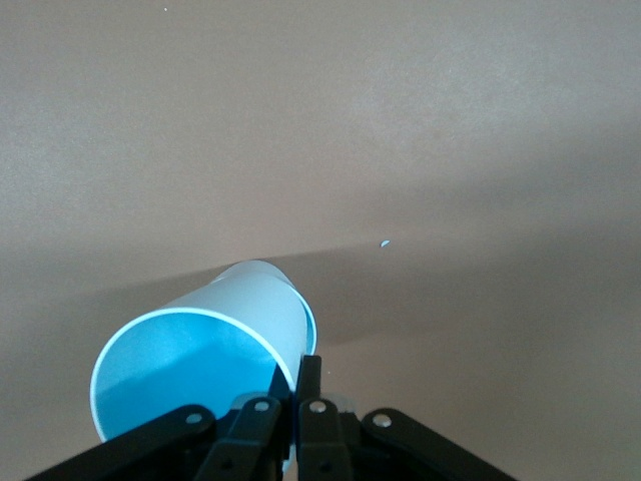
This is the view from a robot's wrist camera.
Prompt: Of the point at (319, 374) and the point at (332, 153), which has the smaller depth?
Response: The point at (319, 374).

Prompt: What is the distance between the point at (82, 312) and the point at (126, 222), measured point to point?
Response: About 75 millimeters.

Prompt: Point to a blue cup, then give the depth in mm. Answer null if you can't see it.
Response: (200, 351), 197 millimeters

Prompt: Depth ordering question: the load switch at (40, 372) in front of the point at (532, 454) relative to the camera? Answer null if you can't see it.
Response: null

